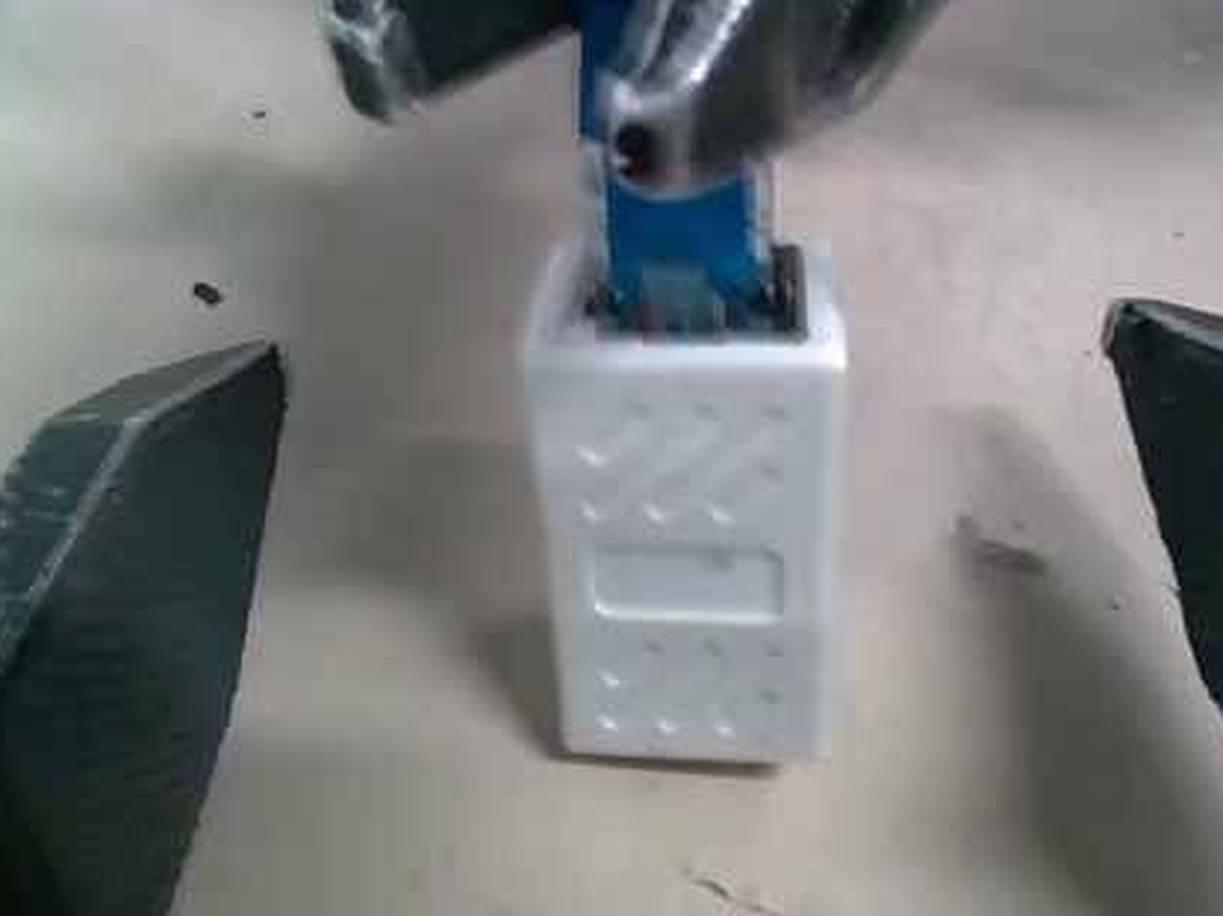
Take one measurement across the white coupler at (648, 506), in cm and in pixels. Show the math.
Physical size ≈ 2.1 cm
Opposite edges: (540, 506), (838, 506)
Size in pixels = 838 - 540 = 298 px
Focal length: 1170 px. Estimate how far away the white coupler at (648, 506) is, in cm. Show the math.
Depth = focal length · physical size / size in pixels = 1170 · 2.1 / 298 = 8.2 cm
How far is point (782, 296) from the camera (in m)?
0.081
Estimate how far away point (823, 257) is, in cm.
8.5
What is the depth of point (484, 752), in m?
0.092
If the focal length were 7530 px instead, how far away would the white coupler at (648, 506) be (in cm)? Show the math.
Depth = focal length · physical size / size in pixels = 7530 · 2.1 / 298 = 53.1 cm
